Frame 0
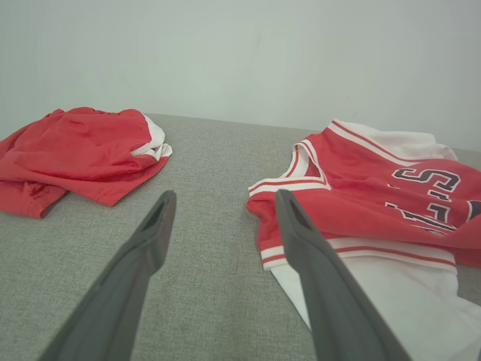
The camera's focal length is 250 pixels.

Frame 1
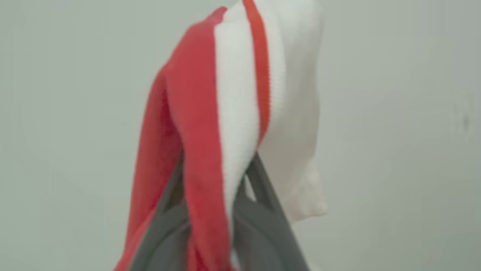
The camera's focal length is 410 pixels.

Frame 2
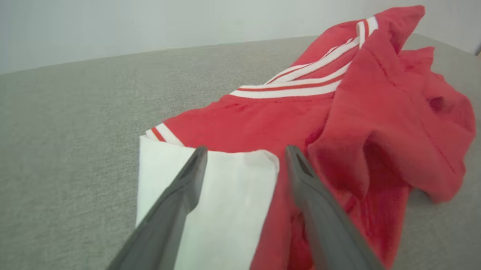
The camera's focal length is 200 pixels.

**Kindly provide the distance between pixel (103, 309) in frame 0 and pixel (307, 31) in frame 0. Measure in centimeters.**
63.9 cm

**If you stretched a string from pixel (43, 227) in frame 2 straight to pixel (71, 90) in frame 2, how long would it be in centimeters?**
16.9 cm

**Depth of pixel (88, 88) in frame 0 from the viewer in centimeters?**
61.8 cm

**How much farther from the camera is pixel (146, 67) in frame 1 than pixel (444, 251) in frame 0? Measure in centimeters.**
19.5 cm

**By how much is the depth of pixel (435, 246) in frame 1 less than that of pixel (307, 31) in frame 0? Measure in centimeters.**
10.9 cm

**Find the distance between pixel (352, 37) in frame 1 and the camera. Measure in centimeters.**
39.6 cm

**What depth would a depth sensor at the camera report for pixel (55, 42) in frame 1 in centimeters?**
40.6 cm

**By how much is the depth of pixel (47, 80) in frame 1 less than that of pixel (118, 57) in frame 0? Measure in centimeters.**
16.5 cm

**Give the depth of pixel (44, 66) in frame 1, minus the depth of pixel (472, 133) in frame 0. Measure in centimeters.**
-23.9 cm

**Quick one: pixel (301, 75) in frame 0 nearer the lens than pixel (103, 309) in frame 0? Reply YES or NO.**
NO

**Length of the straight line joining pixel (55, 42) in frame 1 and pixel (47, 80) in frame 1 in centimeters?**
4.2 cm

